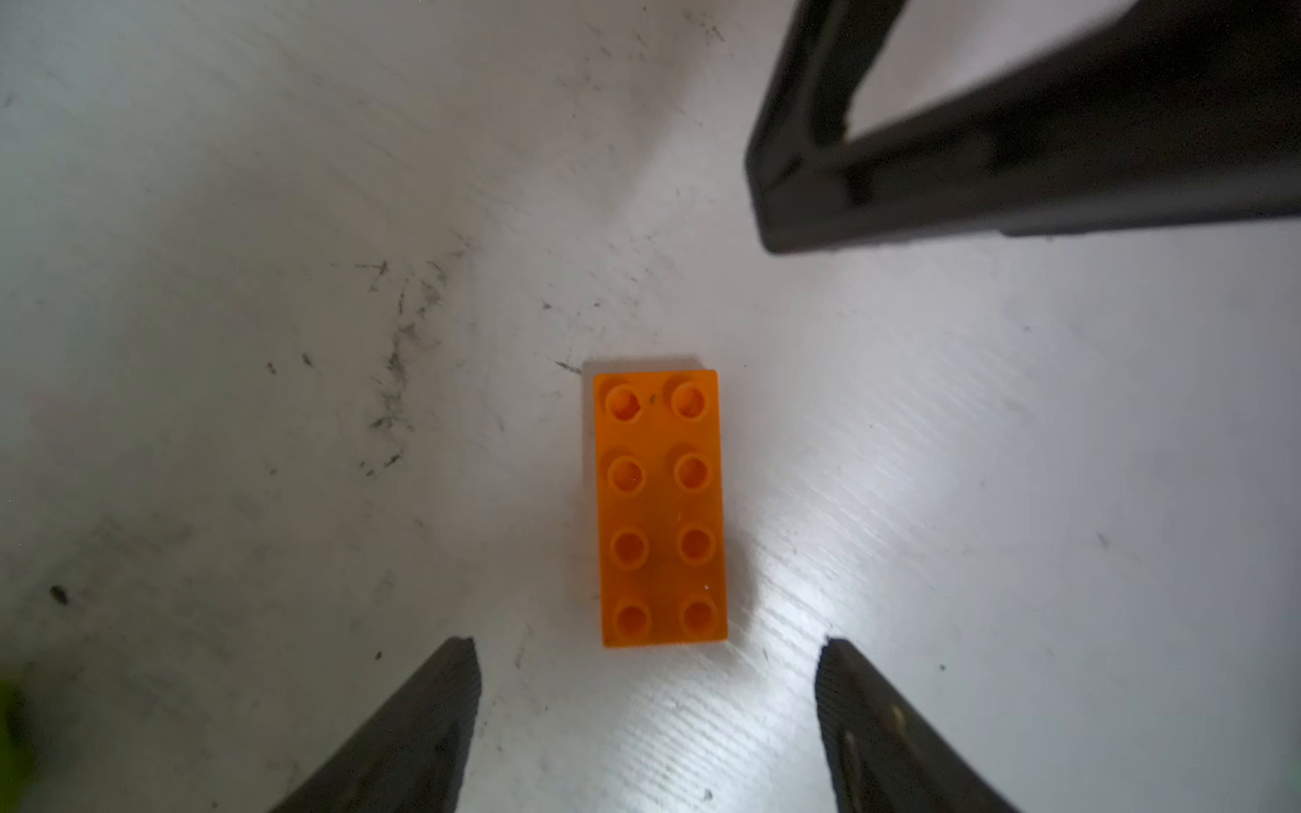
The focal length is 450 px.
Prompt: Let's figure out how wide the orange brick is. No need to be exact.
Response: 29mm.

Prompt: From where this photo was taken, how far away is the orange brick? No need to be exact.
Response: 107mm.

